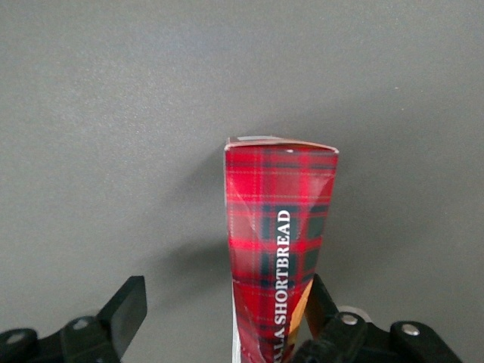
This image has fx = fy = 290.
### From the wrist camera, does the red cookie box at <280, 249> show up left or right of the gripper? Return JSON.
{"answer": "right"}

